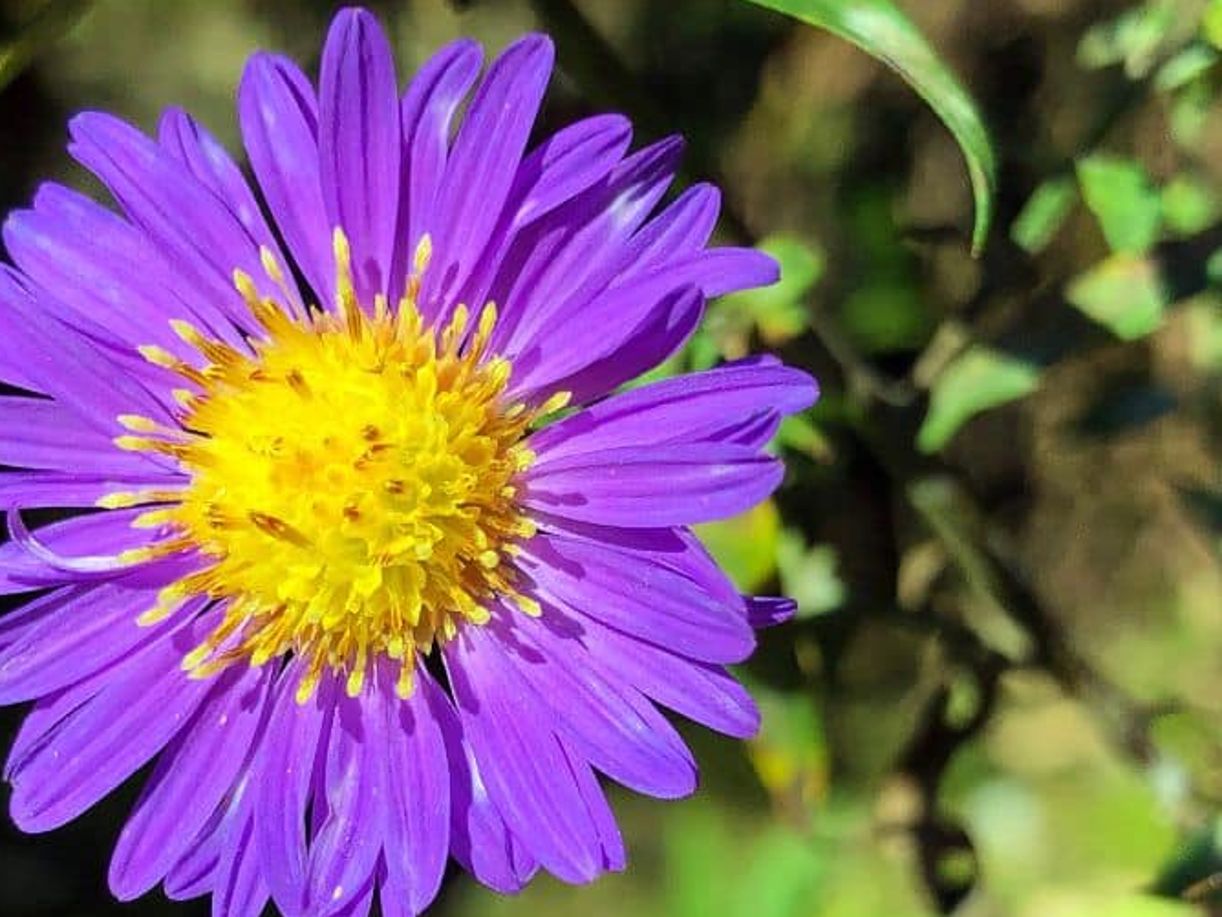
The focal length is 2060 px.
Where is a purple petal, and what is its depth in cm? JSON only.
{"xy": [677, 410], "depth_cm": 9.8}
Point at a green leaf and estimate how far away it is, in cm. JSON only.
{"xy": [972, 392], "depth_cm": 11.5}
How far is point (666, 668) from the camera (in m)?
0.10
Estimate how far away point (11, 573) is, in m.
0.11
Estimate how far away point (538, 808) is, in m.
0.10
